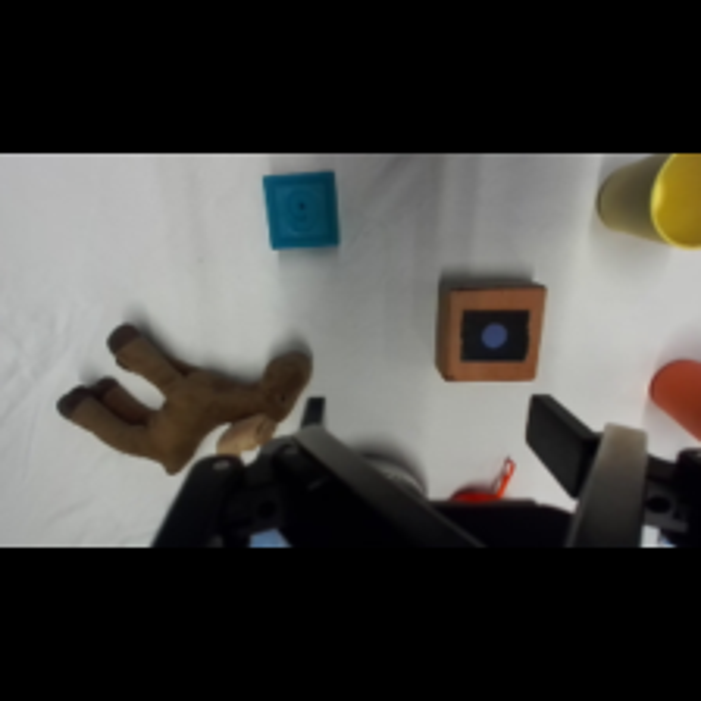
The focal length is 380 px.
I need to know which is nearer the camera, the brown soft toy or the blue cube.
It looks like the blue cube is nearer.

I need to know which is nearer the camera, the yellow cup at [633, 208] or the orange cup at [674, 389].
It looks like the yellow cup is nearer.

What width must the gripper clear to close on the wooden block?
That'd be about 9 centimeters.

i need the depth for the wooden block
Approximately 34 centimeters.

